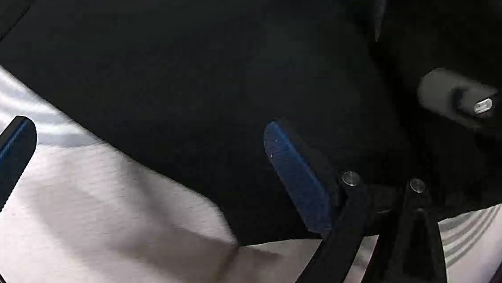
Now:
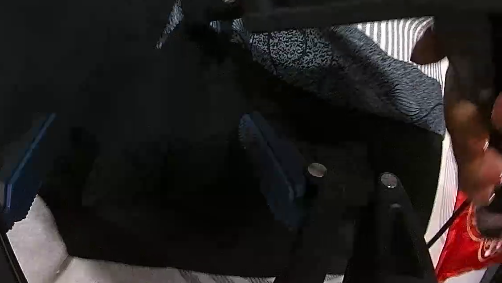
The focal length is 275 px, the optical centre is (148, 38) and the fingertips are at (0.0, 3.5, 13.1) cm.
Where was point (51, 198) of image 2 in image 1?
[214, 198]
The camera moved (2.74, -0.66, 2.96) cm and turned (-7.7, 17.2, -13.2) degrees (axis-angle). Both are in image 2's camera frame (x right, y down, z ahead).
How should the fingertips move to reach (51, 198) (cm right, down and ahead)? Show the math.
In image 1: (214, 198)
Lens distortion: too large to triangulate
Depth by eye ≈ 12.0 cm
Right of the camera ≈ -5.1 cm
Down from the camera ≈ 8.4 cm
From the fingertips = (right, down, depth) - fingertips = (-5.1, 8.4, 12.0) - (0.0, 3.5, 13.1) = (-5.1, 4.9, -1.1) cm
Between the fingers? no
